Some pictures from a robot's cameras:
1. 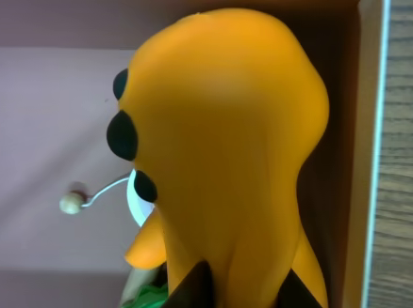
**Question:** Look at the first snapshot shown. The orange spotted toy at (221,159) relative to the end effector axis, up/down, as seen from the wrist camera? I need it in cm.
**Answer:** up 4.2

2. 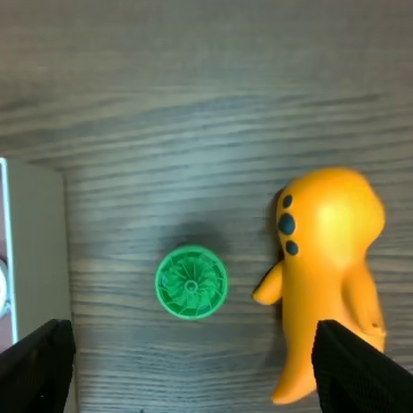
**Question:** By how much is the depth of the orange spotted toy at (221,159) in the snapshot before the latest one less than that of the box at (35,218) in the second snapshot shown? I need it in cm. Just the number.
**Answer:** 15.1

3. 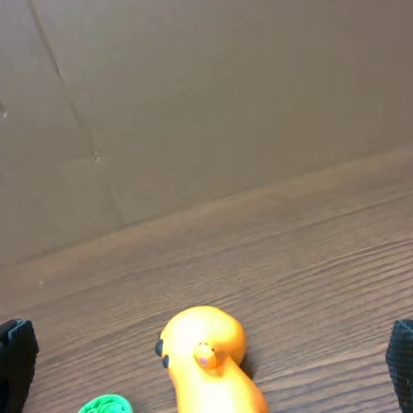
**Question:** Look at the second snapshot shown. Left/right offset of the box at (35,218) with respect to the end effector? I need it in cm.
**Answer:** left 9.3

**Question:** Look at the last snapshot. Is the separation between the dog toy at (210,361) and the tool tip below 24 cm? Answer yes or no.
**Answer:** Yes

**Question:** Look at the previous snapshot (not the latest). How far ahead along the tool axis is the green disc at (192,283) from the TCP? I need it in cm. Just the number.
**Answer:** 13.9

